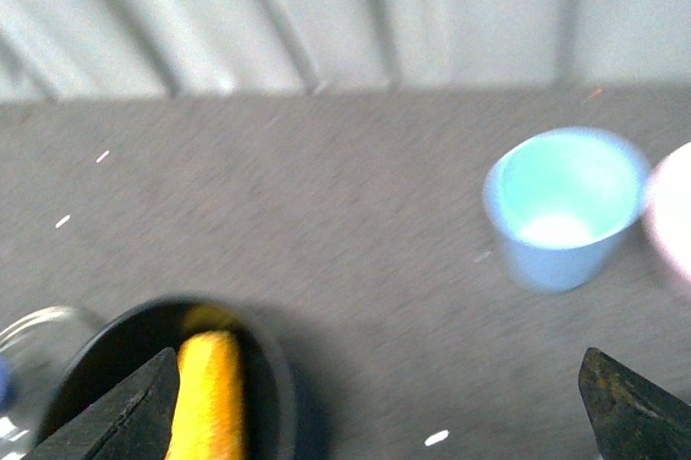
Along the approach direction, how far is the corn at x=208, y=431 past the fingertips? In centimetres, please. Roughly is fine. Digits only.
13
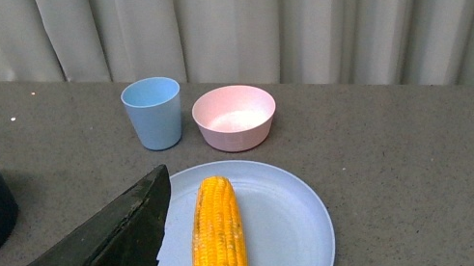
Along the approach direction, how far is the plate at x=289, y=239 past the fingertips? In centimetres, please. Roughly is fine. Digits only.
19
